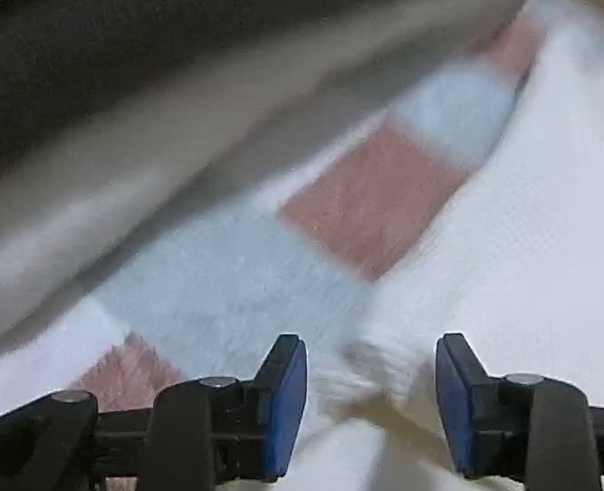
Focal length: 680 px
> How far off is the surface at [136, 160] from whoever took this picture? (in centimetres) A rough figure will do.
17
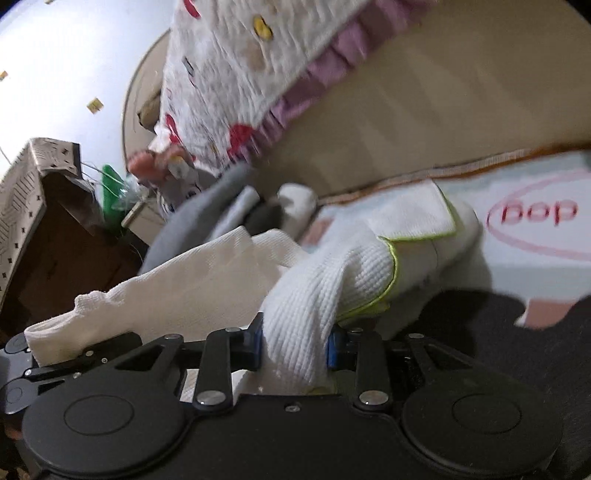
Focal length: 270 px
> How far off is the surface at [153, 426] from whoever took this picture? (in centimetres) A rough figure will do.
4
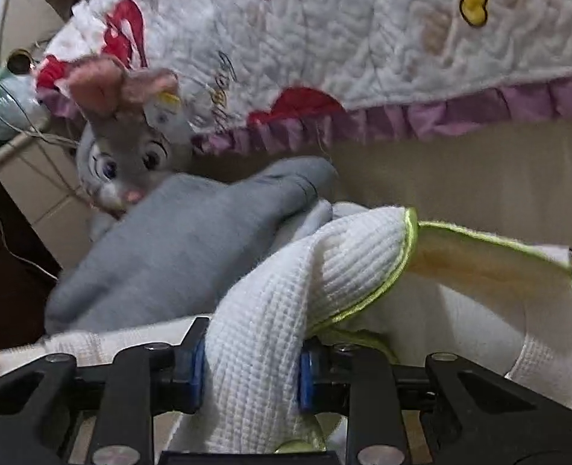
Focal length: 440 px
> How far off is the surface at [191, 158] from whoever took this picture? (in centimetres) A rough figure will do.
82
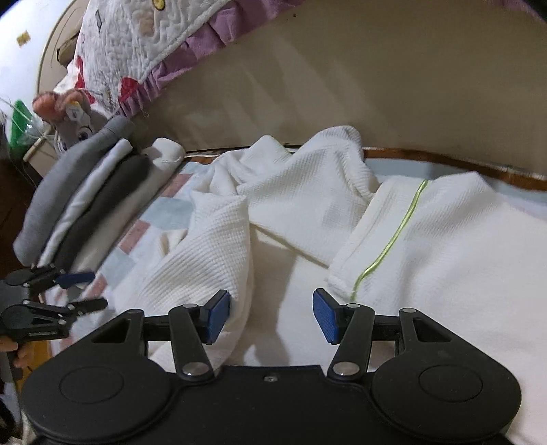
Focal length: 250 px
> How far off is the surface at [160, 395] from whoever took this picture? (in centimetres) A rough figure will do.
4
